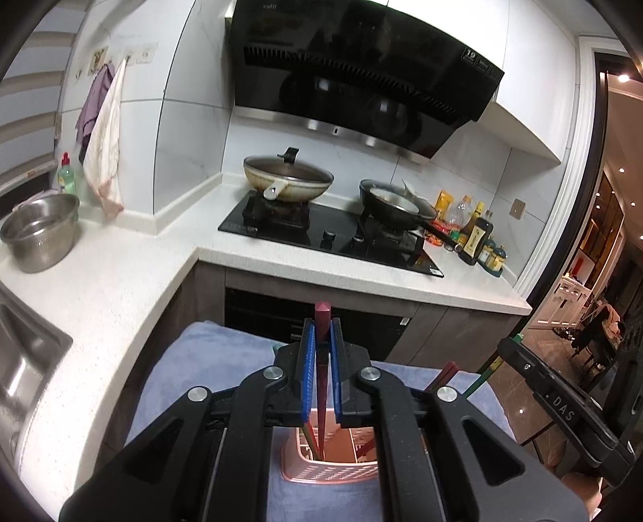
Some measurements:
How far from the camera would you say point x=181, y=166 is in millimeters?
roughly 629 mm
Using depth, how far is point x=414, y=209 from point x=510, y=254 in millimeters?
roughly 634 mm
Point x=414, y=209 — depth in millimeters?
roughly 892 mm
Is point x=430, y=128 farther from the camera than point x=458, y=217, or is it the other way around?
point x=458, y=217
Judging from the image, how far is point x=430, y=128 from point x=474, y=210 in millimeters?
roughly 500 mm
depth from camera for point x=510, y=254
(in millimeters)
roughly 994 mm
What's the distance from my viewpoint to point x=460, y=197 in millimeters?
roughly 1156 mm
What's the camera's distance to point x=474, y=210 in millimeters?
roughly 1075 mm
